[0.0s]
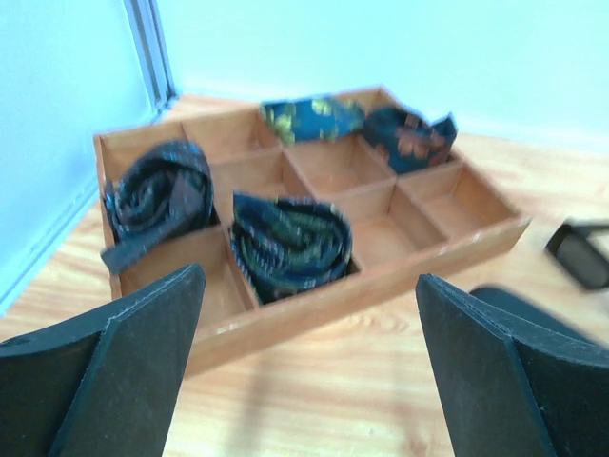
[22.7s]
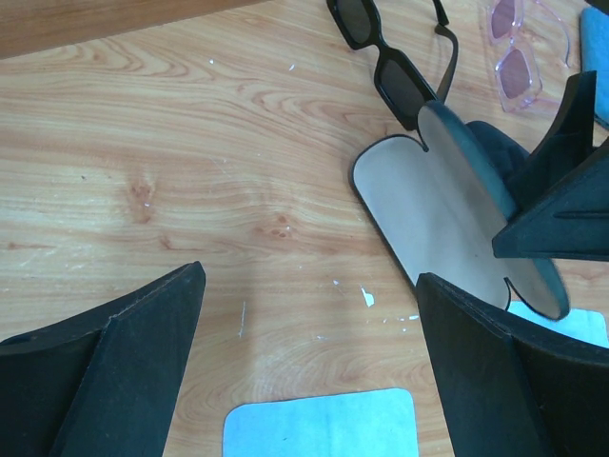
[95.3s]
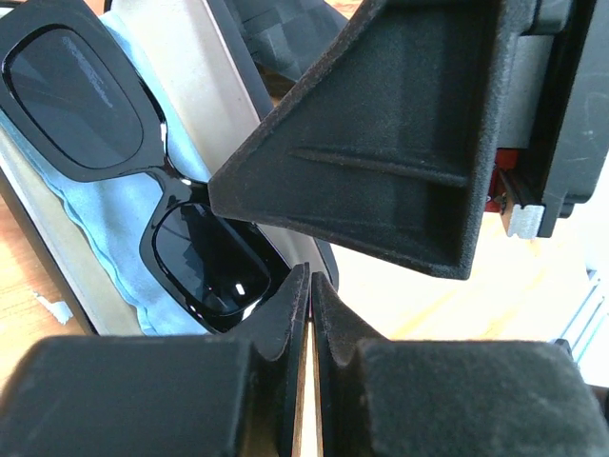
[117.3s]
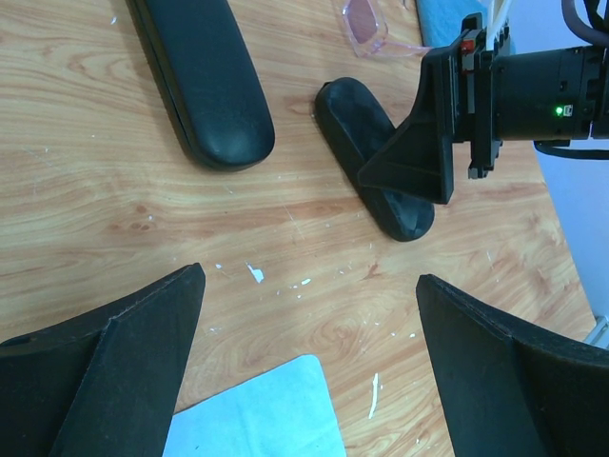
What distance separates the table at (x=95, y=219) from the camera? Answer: approx. 20.4 cm
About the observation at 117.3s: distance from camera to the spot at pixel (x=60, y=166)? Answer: approx. 20.0 cm
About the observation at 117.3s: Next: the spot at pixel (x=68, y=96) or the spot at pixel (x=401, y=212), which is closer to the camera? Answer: the spot at pixel (x=68, y=96)
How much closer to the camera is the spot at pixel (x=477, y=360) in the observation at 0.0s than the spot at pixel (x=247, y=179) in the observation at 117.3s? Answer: 17.8 cm
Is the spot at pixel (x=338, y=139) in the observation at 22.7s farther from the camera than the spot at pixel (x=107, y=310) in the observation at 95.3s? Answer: yes
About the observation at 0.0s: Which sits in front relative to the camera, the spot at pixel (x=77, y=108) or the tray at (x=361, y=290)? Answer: the tray at (x=361, y=290)
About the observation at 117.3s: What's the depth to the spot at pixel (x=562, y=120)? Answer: approx. 22.3 cm
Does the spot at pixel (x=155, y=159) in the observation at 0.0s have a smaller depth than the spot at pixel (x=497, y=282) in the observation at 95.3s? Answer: yes
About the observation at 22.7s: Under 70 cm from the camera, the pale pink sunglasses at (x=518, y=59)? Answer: yes
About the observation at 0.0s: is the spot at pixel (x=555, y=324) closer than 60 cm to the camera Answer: yes
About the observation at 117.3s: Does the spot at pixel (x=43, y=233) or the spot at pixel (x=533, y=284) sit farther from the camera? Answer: the spot at pixel (x=533, y=284)
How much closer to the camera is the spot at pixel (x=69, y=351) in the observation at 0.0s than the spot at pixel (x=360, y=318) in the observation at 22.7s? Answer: 19.7 cm
